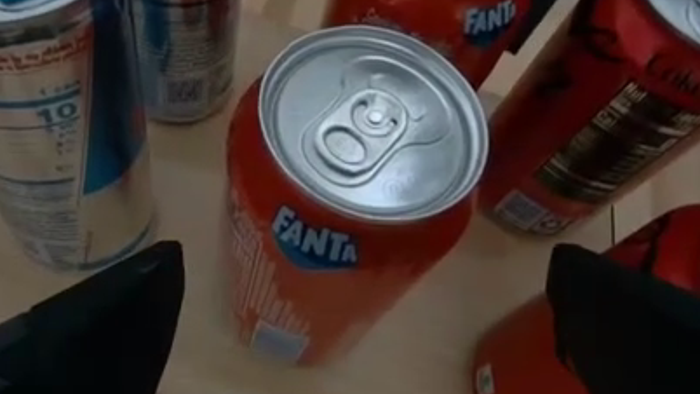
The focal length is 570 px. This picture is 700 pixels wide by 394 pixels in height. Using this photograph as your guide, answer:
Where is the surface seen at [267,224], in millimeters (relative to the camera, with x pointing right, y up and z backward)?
(-19, -6, -126)

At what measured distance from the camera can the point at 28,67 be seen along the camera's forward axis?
0.12 m

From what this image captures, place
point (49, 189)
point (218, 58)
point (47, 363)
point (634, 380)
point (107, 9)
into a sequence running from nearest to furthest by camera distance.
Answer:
point (47, 363)
point (634, 380)
point (107, 9)
point (49, 189)
point (218, 58)

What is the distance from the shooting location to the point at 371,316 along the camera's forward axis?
16.6 cm

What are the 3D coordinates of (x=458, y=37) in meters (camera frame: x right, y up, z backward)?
(0.032, 0.047, -0.167)

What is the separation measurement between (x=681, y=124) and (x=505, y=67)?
211mm

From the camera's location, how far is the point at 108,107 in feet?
0.46

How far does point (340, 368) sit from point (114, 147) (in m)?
0.12

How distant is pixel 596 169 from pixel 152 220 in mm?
174

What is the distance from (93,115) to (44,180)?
0.090ft

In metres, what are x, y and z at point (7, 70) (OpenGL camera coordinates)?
(-0.072, 0.027, -0.114)

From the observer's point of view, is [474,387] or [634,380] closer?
[634,380]

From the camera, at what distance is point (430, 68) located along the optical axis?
13.8cm

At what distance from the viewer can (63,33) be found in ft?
0.37

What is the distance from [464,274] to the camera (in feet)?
0.85

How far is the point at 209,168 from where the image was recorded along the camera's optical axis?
0.850 ft

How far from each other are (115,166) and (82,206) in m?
0.02

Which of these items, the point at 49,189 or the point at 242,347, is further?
the point at 242,347

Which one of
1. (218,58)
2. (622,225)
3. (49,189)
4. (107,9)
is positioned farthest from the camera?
(622,225)

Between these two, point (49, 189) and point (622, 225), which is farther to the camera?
point (622, 225)

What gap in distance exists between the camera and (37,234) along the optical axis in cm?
17.9

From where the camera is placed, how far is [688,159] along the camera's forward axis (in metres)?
0.39

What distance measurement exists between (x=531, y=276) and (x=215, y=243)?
14.6 cm
